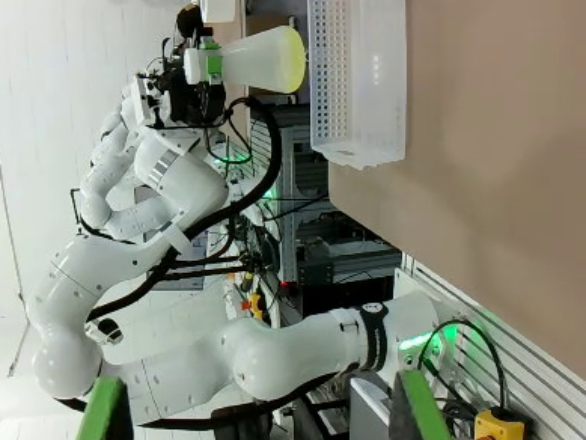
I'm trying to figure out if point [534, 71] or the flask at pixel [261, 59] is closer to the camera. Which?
Point [534, 71]

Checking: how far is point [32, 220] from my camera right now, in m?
4.736 m

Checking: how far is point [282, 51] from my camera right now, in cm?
77.9 cm

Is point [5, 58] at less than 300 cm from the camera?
No

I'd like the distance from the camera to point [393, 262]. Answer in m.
2.516 m

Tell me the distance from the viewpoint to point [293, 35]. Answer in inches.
30.9 in

